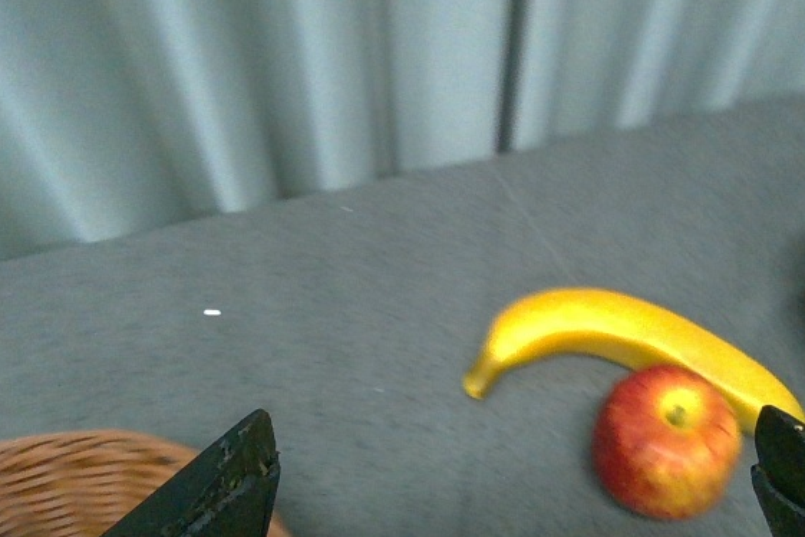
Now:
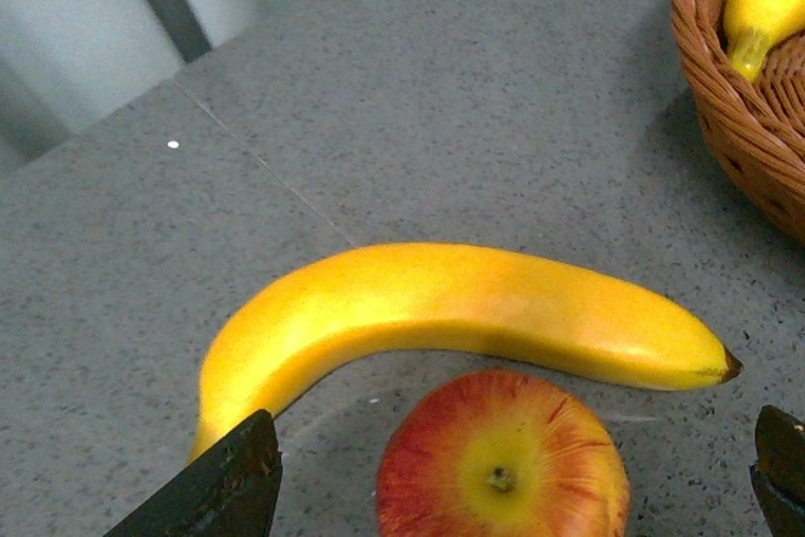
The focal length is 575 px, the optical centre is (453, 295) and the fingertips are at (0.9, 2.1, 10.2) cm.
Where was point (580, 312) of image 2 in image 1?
[726, 367]
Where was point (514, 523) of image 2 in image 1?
[684, 431]
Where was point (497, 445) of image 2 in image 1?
[681, 396]
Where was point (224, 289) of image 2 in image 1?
[499, 288]
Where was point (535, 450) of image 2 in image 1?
[701, 405]
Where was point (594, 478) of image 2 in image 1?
[730, 427]
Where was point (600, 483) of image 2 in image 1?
[733, 430]
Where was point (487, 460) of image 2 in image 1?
[675, 401]
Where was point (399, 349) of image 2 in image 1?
[601, 359]
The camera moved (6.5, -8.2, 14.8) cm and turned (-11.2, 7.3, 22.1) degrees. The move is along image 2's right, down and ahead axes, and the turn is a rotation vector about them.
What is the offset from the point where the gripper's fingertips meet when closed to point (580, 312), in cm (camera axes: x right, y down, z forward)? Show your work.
In image 1: (726, 367)
Lens distortion: small
Without the rotation = (726, 367) rotated by (11.2, -7.3, -22.1) degrees = (630, 166)
Parallax in y = 166 - 312 = -146 px
Pixels from centre = 166 - 295 = -129 px
Depth = (focal length * move down - pixels from centre * move ahead) / parallax = (575 * (-8.2) - (-129) * 14.8) / (-146) = (-4715 - (-1909.2)) / (-146) = -2805.8 / (-146) = 19.2 cm
Right of the camera = (x - centre x) * depth / focal length = (580 - 453) * 19.2 / 575 = 4.2 cm
Down from the camera = (y - centre y) * depth / focal length = (312 - 295) * 19.2 / 575 = 0.6 cm
From the fingertips = (right, down, depth) - fingertips = (4.2, 0.6, 19.2) - (0.9, 2.1, 10.2) = (3.3, -1.5, 9.0) cm
Is that point where the fingertips would close? no
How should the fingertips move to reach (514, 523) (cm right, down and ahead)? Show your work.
In image 1: (684, 431)
Lens distortion: small
Without the rotation = (684, 431) rotated by (11.2, -7.3, -22.1) degrees = (613, 238)
Parallax in y = 238 - 523 = -285 px
Pixels from centre = 238 - 295 = -57 px
Depth = (focal length * move down - pixels from centre * move ahead) / parallax = (575 * (-8.2) - (-57) * 14.8) / (-285) = (-4715 - (-843.6)) / (-285) = -3871.4 / (-285) = 13.6 cm
Right of the camera = (x - centre x) * depth / focal length = (514 - 453) * 13.6 / 575 = 1.4 cm
Down from the camera = (y - centre y) * depth / focal length = (523 - 295) * 13.6 / 575 = 5.4 cm
From the fingertips = (right, down, depth) - fingertips = (1.4, 5.4, 13.6) - (0.9, 2.1, 10.2) = (0.5, 3.3, 3.4) cm
Is that point where the fingertips would close? no
